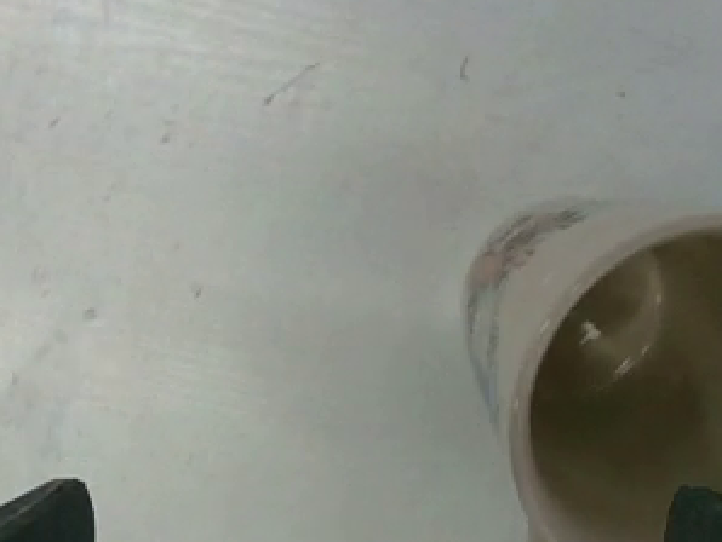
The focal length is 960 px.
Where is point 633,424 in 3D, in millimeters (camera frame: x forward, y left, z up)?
(318, -93, -52)

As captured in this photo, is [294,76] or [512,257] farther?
[294,76]

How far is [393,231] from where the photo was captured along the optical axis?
33.1cm

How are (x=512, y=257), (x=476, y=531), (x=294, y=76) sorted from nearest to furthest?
(x=512, y=257) < (x=294, y=76) < (x=476, y=531)

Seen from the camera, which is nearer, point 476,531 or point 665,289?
point 665,289

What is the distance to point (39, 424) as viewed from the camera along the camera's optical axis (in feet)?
1.108

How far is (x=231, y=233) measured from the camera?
12.97 inches

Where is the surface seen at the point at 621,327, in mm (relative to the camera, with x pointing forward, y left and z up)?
(335, -92, -21)

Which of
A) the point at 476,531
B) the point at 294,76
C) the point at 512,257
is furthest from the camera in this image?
the point at 476,531

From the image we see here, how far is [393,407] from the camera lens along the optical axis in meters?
0.342

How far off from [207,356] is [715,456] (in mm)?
172

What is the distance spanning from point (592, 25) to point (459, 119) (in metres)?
0.053

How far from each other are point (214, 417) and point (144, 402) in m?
0.025

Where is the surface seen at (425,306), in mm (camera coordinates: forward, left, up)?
(336, -23, -13)

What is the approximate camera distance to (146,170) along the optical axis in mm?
325

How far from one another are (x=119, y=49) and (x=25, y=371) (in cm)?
11.4

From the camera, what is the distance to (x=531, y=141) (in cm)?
32.8

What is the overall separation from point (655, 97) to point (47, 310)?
219 mm

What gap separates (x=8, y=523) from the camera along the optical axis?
0.117 m

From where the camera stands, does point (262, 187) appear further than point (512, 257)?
Yes

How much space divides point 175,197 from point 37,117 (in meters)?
0.050

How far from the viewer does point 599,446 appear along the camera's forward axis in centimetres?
31.2

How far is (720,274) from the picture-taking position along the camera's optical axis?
0.278 metres
